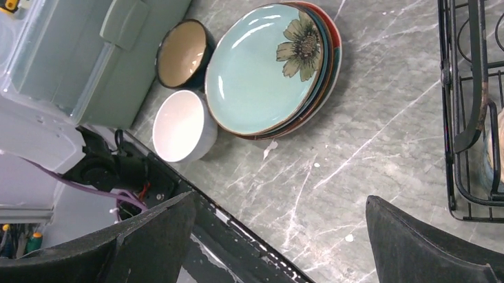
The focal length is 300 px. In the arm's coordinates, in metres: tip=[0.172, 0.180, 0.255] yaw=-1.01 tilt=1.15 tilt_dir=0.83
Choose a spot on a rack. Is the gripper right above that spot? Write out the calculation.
Rack: at (500, 36)
Going straight down, the gripper lands at: (389, 214)
Offset right in the picture ≈ 0.135 m
Offset up in the picture ≈ 0.195 m
Picture right, in the arm's axes = (cos(yaw), sin(yaw)) = (cos(-1.01), sin(-1.01)) = (0.532, -0.847)
Picture up, in the arm's axes = (-sin(yaw), cos(yaw)) = (0.847, 0.532)
Move = offset right × picture right + offset up × picture up = 0.135 × (0.532, -0.847) + 0.195 × (0.847, 0.532) = (0.237, -0.011) m
Target = tip + move = (0.172, 0.180) + (0.237, -0.011) = (0.409, 0.169) m
Length of the move = √(0.237² + (-0.011)²) = 0.237 m
Lined up (within 0.02 m)? 0.237 ≥ 0.02, so no
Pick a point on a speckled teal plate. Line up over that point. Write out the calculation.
Speckled teal plate: at (264, 72)
Going straight down, the gripper lands at: (389, 214)
Offset right in the picture ≈ -0.160 m
Offset up in the picture ≈ 0.210 m
Picture right, in the arm's axes = (cos(yaw), sin(yaw)) = (cos(-1.01), sin(-1.01)) = (0.532, -0.847)
Picture up, in the arm's axes = (-sin(yaw), cos(yaw)) = (0.847, 0.532)
Move = offset right × picture right + offset up × picture up = -0.160 × (0.532, -0.847) + 0.210 × (0.847, 0.532) = (0.093, 0.247) m
Target = tip + move = (0.172, 0.180) + (0.093, 0.247) = (0.265, 0.427) m
Length of the move = √(0.093² + 0.247²) = 0.264 m
Already lined up (within 0.02 m)? 0.264 ≥ 0.02, so no
